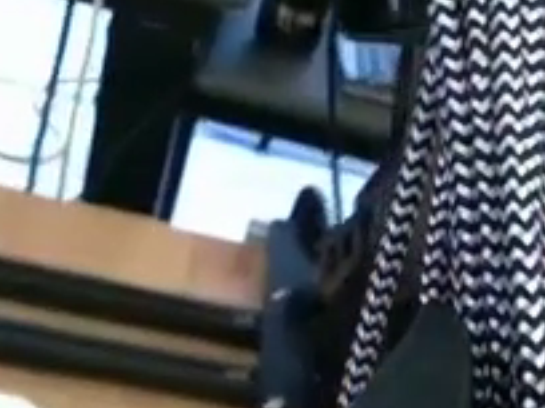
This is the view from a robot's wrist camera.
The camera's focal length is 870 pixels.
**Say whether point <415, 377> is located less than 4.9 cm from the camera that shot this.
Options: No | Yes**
No

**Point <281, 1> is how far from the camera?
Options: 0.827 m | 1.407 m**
0.827 m

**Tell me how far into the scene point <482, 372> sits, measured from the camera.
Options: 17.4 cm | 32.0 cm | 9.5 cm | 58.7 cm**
9.5 cm

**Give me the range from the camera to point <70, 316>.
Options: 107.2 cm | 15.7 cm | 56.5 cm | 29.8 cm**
56.5 cm

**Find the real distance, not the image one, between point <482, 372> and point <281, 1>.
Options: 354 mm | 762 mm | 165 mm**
762 mm

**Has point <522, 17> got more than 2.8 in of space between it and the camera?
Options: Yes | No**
Yes

